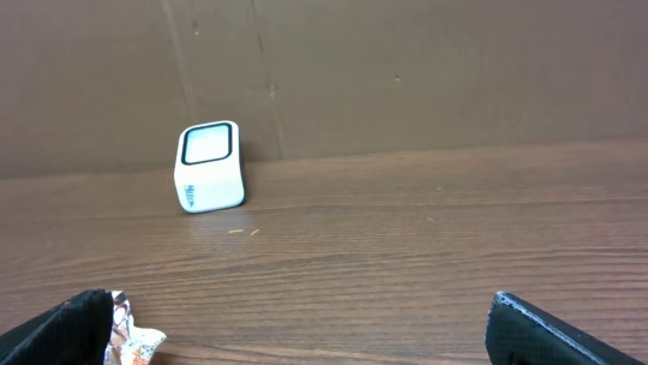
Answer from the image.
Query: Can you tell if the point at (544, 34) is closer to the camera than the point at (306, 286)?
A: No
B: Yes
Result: A: No
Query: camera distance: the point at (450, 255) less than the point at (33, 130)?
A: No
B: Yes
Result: B: Yes
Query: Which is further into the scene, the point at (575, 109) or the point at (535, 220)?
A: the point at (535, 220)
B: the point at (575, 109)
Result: B: the point at (575, 109)
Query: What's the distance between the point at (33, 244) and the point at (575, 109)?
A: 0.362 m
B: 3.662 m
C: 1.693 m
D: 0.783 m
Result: D: 0.783 m
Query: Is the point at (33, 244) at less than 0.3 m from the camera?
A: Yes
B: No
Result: B: No
